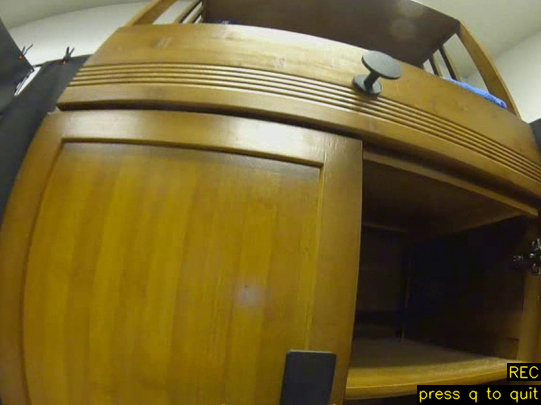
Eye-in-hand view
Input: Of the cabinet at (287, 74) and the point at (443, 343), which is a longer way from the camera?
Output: point at (443, 343)
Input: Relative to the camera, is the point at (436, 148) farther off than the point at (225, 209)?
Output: yes
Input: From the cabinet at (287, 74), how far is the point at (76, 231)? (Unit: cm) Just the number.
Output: 22.2
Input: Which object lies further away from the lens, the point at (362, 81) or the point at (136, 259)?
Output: point at (362, 81)
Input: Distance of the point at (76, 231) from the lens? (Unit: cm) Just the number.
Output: 17.7
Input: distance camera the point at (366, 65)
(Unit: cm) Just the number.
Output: 22.9
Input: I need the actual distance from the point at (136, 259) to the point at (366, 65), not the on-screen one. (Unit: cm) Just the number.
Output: 24.7
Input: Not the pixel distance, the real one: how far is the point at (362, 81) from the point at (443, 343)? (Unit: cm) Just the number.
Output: 44.4
